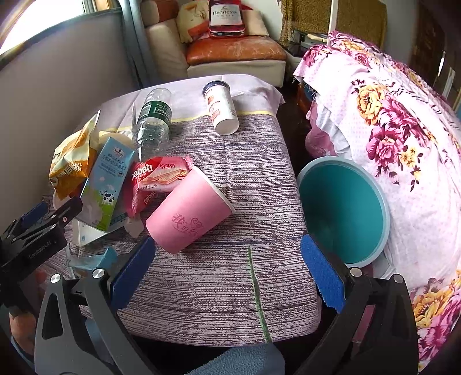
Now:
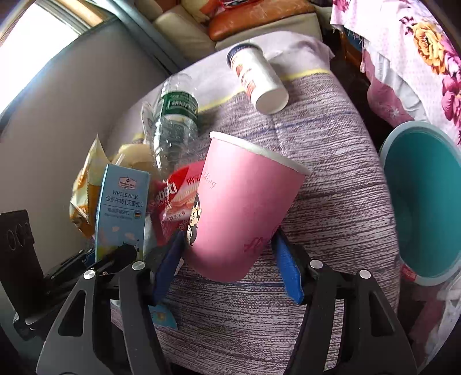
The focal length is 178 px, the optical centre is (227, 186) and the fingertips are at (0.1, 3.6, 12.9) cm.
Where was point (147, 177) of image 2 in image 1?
[132, 152]
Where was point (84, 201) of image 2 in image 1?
[82, 158]
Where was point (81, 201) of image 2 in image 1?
[77, 158]
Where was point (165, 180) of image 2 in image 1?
[143, 162]
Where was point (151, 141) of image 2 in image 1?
[135, 133]
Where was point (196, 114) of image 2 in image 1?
[169, 123]
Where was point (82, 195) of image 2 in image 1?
[80, 153]
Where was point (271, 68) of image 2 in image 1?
[232, 103]
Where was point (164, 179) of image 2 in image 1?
[143, 161]
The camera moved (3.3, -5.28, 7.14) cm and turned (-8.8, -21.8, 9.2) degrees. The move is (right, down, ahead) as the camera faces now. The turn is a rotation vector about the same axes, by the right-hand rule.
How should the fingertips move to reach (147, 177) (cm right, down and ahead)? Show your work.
In image 1: (132, 152)
Lens distortion: too large to triangulate
Depth by eye ~ 16.5 cm
Right of the camera ~ -8.0 cm
Down from the camera ~ -0.9 cm
From the fingertips = (right, down, depth) - fingertips = (-8.0, -0.9, 16.5) - (0.1, 3.6, 12.9) = (-8.1, -4.5, 3.6) cm
If I closed now, would that point be between the fingertips? no
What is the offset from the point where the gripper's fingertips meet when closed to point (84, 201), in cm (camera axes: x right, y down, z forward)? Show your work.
In image 1: (82, 158)
Lens distortion: too large to triangulate
Depth by eye ~ 14.4 cm
Right of the camera ~ -15.3 cm
Down from the camera ~ 1.6 cm
From the fingertips = (right, down, depth) - fingertips = (-15.3, 1.6, 14.4) - (0.1, 3.6, 12.9) = (-15.4, -2.0, 1.5) cm
If I closed now, would that point be between the fingertips? no
